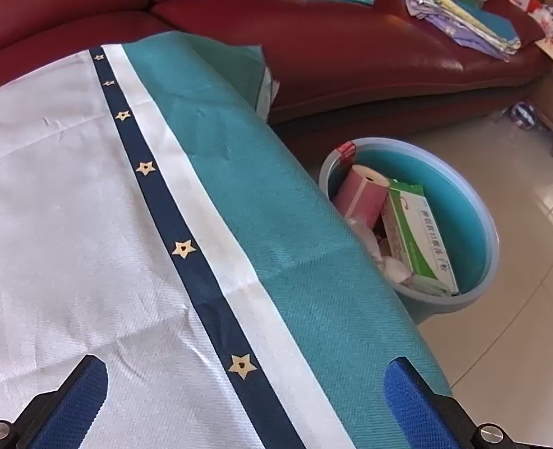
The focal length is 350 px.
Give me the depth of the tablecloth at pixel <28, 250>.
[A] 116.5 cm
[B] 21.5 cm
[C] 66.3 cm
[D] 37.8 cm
B
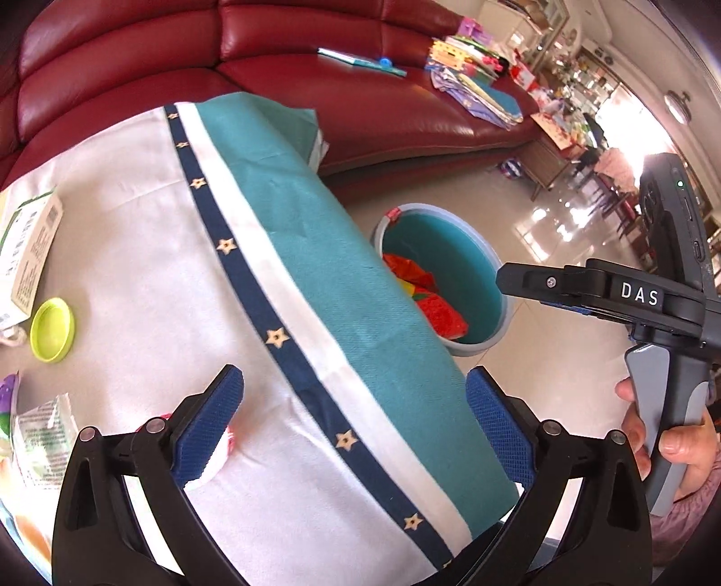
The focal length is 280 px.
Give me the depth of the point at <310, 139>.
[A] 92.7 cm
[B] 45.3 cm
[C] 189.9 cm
B
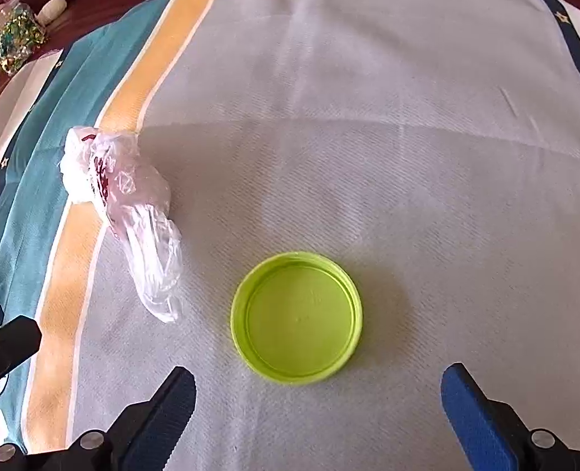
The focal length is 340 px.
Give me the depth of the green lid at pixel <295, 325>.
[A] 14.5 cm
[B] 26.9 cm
A
